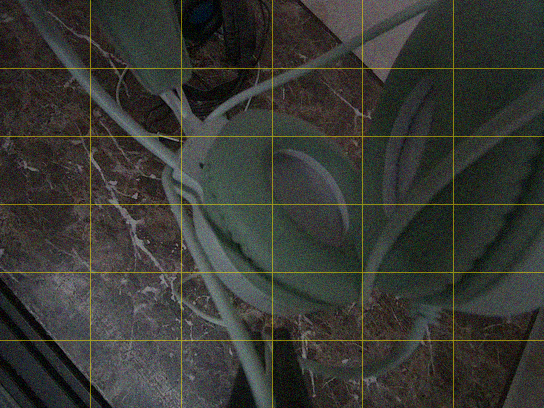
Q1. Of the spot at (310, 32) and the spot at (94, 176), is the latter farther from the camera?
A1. No

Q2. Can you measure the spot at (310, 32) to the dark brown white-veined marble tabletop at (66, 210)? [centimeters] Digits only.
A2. 55.9

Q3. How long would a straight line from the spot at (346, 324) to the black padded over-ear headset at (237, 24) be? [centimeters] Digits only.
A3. 49.3

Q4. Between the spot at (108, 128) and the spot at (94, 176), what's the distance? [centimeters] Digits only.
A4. 7.9

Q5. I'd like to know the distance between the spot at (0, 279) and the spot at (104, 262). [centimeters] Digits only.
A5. 12.9

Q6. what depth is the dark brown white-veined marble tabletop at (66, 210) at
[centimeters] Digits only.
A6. 37.1

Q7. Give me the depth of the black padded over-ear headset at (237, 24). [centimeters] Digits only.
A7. 40.9

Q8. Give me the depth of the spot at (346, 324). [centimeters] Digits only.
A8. 41.5

